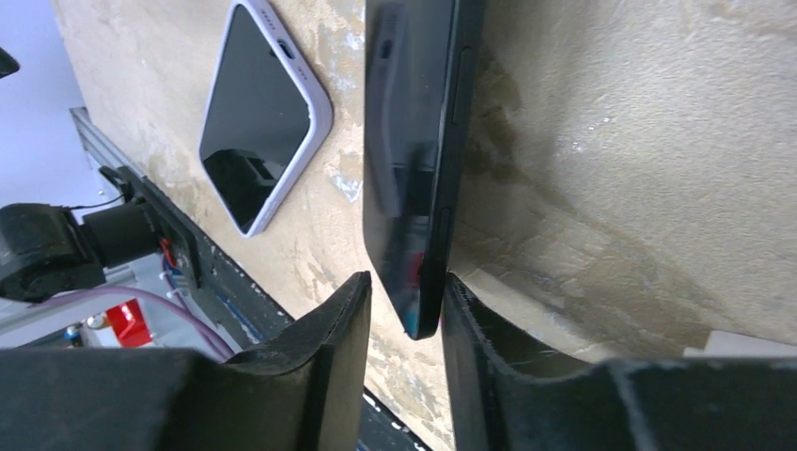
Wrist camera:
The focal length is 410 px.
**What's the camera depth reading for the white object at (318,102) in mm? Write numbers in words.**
One hundred seventy-eight millimetres

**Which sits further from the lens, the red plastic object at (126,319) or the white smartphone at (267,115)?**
The red plastic object

